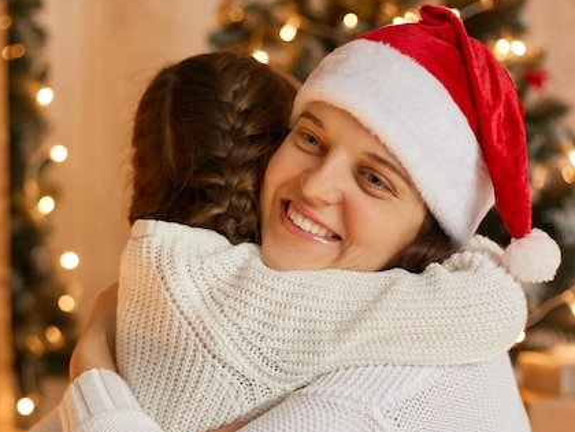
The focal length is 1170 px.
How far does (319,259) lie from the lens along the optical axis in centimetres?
139

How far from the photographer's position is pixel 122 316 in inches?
54.6

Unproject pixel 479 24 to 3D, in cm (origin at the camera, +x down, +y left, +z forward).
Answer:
(-59, -60, 366)

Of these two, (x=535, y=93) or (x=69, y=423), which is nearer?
(x=69, y=423)

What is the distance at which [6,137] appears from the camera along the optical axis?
12.5 feet

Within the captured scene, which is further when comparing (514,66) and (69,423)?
(514,66)

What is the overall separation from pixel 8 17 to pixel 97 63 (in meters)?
1.08

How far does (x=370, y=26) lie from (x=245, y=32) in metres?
0.40

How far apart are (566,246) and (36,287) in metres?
1.80

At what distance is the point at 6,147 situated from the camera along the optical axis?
150 inches

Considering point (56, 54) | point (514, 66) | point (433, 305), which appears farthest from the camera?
point (56, 54)

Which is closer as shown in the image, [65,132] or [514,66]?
[514,66]

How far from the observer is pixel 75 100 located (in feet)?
16.2

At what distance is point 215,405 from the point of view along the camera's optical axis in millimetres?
1303

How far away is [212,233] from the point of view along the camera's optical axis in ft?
4.81

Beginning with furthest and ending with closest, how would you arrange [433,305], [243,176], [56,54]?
[56,54] → [243,176] → [433,305]

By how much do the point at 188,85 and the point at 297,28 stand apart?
2.15 m

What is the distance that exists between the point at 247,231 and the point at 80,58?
11.7 ft

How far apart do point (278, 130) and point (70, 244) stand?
3447 mm

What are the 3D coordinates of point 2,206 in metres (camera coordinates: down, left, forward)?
(-0.03, 0.93, 3.77)

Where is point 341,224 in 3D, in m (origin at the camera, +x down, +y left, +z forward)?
(0.01, -0.06, 1.38)

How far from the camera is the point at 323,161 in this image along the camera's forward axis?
54.3 inches

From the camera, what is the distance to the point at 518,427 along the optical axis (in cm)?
136
